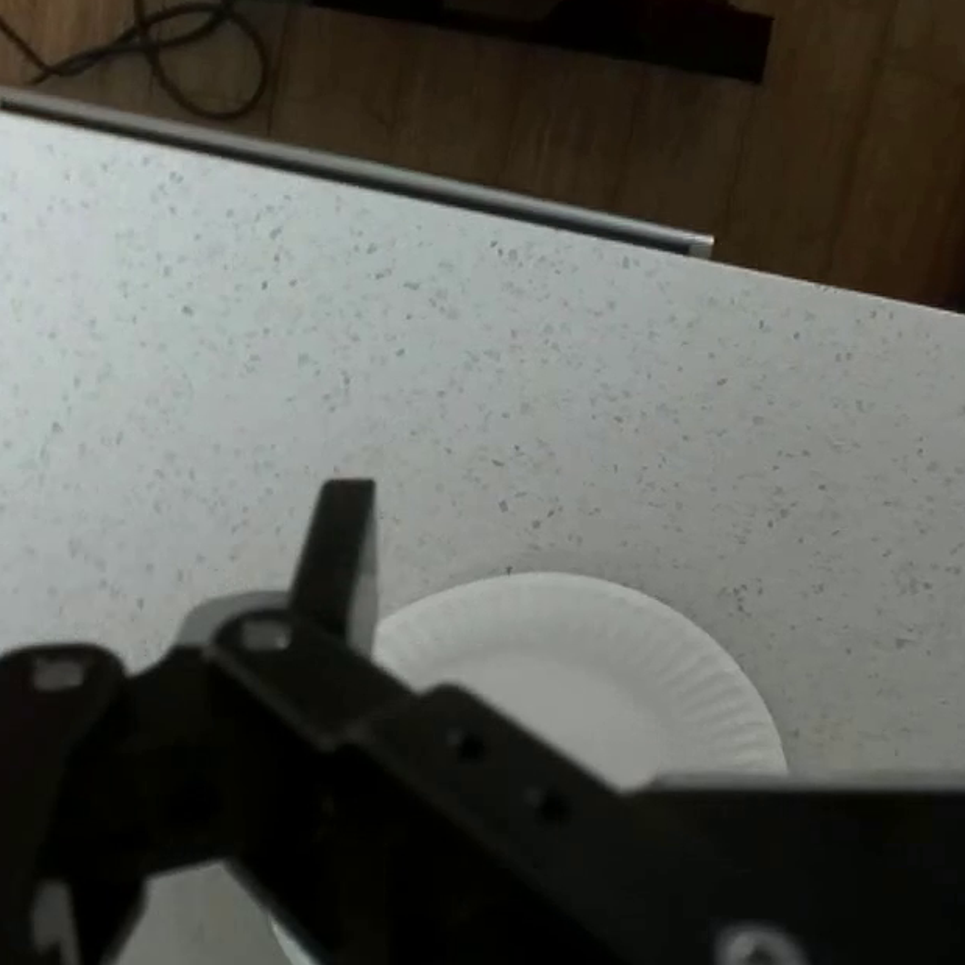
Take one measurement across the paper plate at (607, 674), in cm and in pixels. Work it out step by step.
True size ≈ 16.8 cm
Edge pixels: (433, 594), (786, 767)
Size in pixels = sqrt((786 - 433)^2 + (767 - 594)^2) = 393 px
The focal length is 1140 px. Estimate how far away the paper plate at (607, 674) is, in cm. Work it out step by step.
Depth = focal length * true size / size in pixels = 1140 * 16.8 / 393 = 48.7 cm
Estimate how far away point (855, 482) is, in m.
0.480
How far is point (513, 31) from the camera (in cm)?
135.3
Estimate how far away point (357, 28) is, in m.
1.357
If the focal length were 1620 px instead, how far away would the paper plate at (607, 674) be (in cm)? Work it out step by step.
Depth = focal length * true size / size in pixels = 1620 * 16.8 / 393 = 69.3 cm
